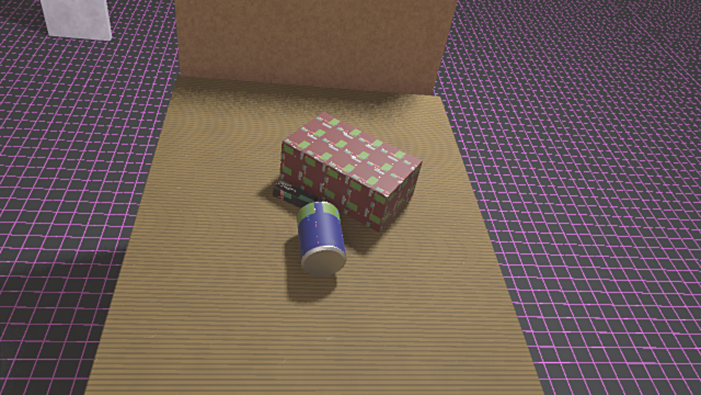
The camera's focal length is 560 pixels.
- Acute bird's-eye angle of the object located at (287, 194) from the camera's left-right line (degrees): 25°
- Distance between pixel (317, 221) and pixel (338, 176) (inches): 4.6 inches
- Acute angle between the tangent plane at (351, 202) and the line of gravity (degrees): 0°
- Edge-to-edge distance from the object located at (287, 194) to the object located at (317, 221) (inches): 1.8 inches
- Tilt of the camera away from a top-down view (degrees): 48°
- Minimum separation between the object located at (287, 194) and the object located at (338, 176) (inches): 0.6 inches
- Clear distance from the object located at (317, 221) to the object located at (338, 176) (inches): 1.9 inches
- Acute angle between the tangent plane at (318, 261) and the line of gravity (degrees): 0°
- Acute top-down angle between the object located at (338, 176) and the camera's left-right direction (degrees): 33°
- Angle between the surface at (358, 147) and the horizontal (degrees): 0°
